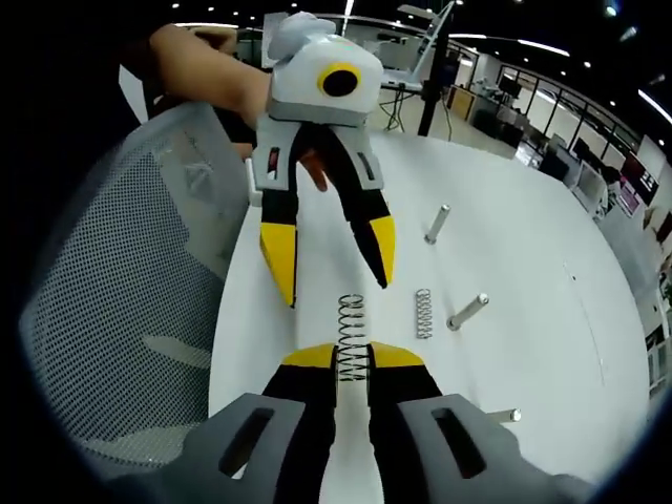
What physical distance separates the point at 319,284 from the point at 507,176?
60.8cm

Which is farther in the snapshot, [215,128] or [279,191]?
[215,128]

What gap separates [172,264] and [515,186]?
0.717 meters

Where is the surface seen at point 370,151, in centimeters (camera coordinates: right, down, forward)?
(1.9, -7.4, 16.0)

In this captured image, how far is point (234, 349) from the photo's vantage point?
0.167 meters

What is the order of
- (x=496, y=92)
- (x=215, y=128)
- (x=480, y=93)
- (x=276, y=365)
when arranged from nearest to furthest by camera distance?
(x=276, y=365)
(x=215, y=128)
(x=496, y=92)
(x=480, y=93)

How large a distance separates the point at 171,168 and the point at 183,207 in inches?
1.87

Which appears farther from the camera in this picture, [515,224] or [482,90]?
[482,90]

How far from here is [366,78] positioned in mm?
113

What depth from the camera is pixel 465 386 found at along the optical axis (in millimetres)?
159

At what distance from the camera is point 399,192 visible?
0.344 meters

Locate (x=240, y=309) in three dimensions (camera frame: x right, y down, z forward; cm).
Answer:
(-10.1, 6.0, 19.3)

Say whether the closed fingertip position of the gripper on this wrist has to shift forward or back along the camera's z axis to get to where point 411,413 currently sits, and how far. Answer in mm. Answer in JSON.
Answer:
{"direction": "back", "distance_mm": 75}

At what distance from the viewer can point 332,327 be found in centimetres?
19.5

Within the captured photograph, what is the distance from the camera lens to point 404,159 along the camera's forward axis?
0.431 m

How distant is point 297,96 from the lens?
117mm

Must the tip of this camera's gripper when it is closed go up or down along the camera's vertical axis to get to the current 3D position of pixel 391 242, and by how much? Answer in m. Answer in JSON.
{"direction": "up", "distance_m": 0.066}

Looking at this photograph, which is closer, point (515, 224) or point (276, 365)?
point (276, 365)

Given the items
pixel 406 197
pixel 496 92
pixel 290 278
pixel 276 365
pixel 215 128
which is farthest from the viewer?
pixel 496 92

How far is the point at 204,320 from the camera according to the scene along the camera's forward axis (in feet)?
0.626

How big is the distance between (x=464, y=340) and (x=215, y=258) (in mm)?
290

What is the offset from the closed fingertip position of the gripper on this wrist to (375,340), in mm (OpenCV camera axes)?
(24, 24, 64)

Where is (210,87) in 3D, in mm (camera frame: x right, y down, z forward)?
(-146, -174, 161)

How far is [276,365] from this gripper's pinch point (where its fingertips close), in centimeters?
8.4

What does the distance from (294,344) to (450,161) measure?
0.512 m

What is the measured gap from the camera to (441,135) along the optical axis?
2.840m

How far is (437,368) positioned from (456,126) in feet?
15.023
